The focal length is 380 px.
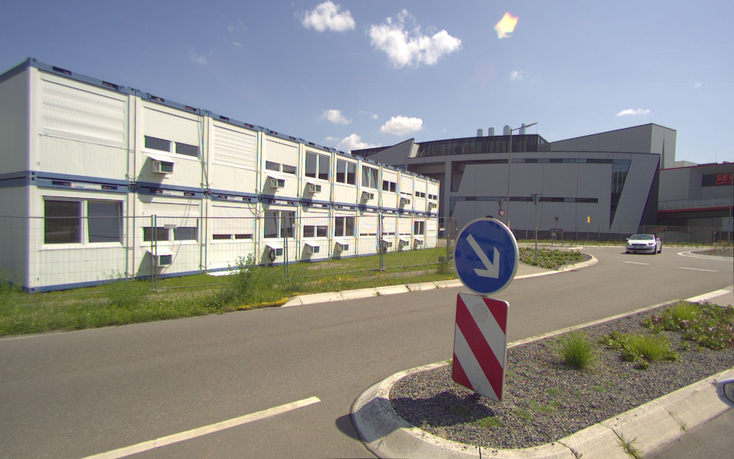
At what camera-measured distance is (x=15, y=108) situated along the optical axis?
9.53m

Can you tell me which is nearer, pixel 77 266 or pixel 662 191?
pixel 77 266

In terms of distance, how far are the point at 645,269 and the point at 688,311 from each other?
9603 mm

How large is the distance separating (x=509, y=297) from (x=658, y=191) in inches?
3218

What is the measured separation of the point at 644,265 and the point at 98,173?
1988cm

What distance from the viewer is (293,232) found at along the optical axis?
57.3 feet

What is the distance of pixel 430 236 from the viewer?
103 feet

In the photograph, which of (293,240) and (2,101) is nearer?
(2,101)

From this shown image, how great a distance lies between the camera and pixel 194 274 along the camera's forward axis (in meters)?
12.5

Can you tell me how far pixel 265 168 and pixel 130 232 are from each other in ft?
19.3

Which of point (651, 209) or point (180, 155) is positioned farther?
point (651, 209)

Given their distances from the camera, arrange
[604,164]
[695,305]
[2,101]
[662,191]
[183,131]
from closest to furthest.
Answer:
[695,305], [2,101], [183,131], [604,164], [662,191]

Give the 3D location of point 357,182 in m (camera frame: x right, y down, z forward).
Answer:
(-0.72, -2.74, 21.65)

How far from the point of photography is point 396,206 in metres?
25.7

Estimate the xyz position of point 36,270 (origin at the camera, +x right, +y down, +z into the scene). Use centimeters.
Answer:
(-844, 92, 954)

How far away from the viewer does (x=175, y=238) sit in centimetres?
1264

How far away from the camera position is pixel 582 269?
14282 millimetres

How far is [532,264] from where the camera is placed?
15243 mm

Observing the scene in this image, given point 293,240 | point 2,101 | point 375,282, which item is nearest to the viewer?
point 375,282

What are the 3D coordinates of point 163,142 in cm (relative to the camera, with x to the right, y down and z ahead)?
(-796, -332, 1451)

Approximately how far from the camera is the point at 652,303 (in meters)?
7.27

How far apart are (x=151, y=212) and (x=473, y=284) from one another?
11.8m

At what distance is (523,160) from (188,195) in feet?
196
